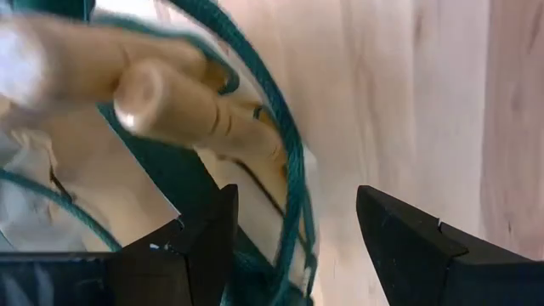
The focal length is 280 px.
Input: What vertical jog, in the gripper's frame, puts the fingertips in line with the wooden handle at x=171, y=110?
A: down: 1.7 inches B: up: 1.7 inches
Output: B
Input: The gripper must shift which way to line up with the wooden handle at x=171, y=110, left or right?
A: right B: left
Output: B
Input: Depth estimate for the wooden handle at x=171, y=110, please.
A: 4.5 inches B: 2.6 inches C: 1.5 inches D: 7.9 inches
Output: B
